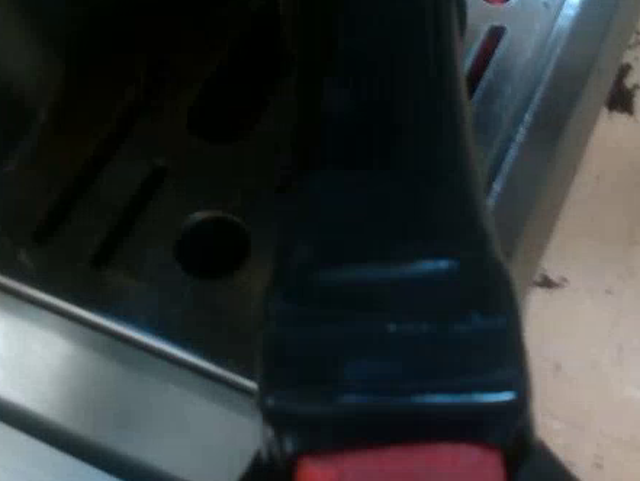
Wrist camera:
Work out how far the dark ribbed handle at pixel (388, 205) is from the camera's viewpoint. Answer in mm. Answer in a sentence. The distance between the lens and the dark ribbed handle at pixel (388, 205) is 93 millimeters.
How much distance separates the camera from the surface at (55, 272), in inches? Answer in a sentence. The surface at (55, 272) is at a depth of 8.5 inches.
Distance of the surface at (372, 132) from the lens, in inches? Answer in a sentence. Along the camera's viewing axis, the surface at (372, 132) is 3.9 inches out.
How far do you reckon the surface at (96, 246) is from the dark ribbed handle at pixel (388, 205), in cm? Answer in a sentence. A straight line from the surface at (96, 246) to the dark ribbed handle at pixel (388, 205) would be 14.0 centimeters long.
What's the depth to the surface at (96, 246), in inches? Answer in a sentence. The surface at (96, 246) appears at a camera distance of 8.6 inches.
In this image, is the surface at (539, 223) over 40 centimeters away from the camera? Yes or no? no
